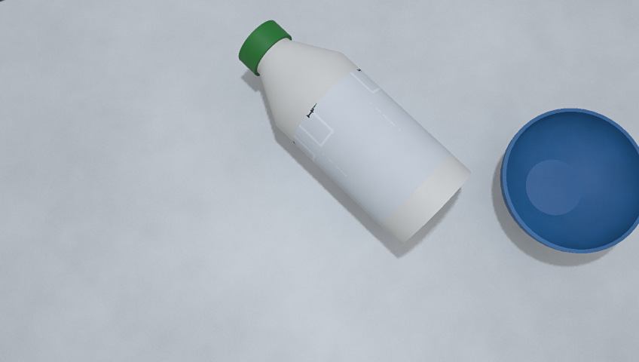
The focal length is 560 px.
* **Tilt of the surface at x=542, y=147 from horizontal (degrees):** 38
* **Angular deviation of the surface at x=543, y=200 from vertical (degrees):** 90
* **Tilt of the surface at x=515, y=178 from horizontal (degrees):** 39
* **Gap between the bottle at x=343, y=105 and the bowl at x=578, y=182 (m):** 0.018
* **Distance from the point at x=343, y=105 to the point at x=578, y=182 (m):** 0.156
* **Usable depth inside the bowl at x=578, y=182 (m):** 0.029
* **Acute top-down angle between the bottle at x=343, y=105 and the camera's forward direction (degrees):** 47
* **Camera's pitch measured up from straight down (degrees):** 9
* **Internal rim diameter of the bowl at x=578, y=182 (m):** 0.076
